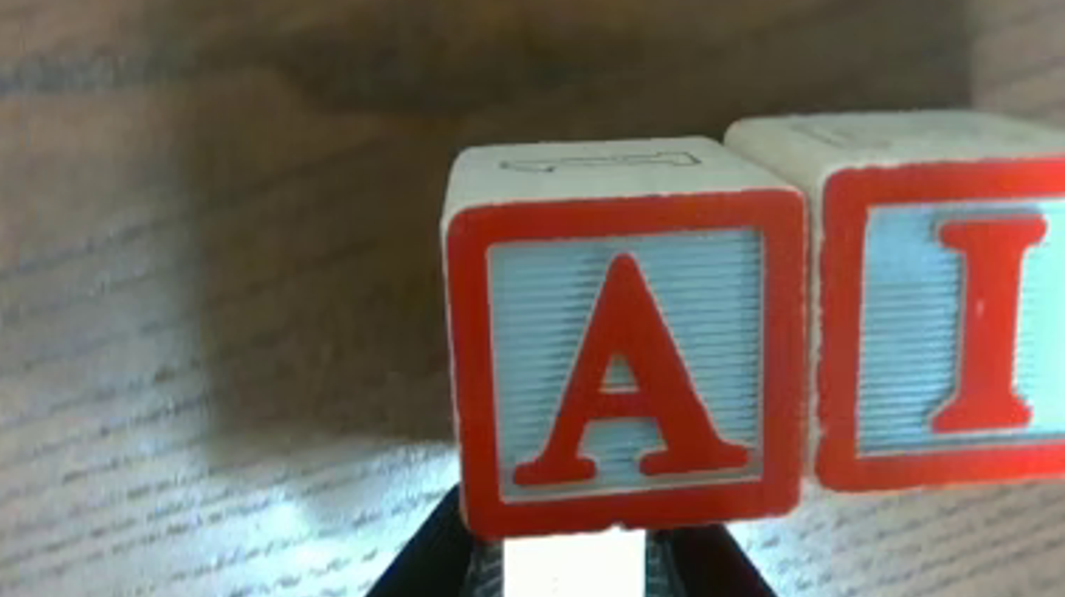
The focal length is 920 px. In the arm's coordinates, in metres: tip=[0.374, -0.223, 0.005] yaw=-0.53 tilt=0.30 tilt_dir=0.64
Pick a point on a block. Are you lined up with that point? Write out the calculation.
Block: pixel (621, 243)
Where the gripper would land: (544, 464)
Offset right in the picture ≈ 0.002 m
Offset up in the picture ≈ 0.034 m
Picture right, in the arm's axes = (cos(yaw), sin(yaw)) = (cos(-0.53), sin(-0.53)) = (0.863, -0.506)
Picture up, in the arm's axes = (-sin(yaw), cos(yaw)) = (0.506, 0.863)
Move = offset right × picture right + offset up × picture up = 0.002 × (0.863, -0.506) + 0.034 × (0.506, 0.863) = (0.019, 0.028) m
New position = tip + move = (0.374, -0.223) + (0.019, 0.028) = (0.393, -0.195) m
Distance to move = √(0.019² + 0.028²) = 0.034 m
Lined up (within 0.02 m)? 0.034 ≥ 0.02, so no
